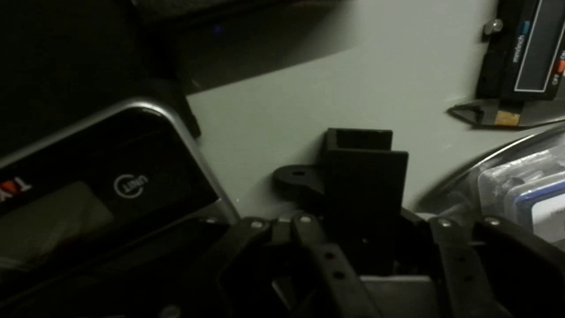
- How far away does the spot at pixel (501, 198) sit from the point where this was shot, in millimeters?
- Maybe 154 mm.
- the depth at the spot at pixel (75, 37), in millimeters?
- Somewhere near 122 mm.
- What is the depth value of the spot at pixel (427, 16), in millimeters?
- Roughly 147 mm from the viewpoint.
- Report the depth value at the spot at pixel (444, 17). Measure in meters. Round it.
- About 0.15 m from the camera.
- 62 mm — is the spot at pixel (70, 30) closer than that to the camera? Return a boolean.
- False
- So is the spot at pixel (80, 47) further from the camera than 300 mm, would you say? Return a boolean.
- False
